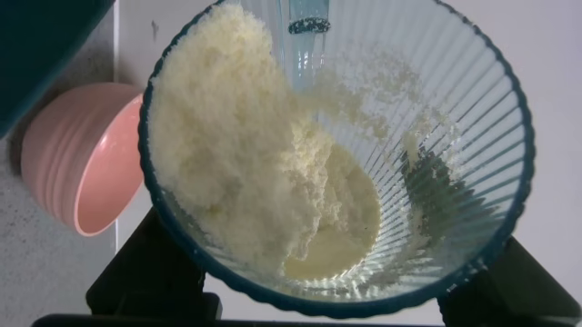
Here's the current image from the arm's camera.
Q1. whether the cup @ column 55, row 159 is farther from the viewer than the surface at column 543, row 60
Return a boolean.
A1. false

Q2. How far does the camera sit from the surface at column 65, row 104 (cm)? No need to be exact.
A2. 23 cm

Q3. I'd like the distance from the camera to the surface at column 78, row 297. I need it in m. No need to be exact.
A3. 0.51 m

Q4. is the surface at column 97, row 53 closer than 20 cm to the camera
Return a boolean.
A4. false

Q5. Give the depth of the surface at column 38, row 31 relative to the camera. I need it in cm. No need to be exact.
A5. 13 cm

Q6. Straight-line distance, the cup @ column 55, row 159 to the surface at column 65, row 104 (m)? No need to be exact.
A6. 0.05 m

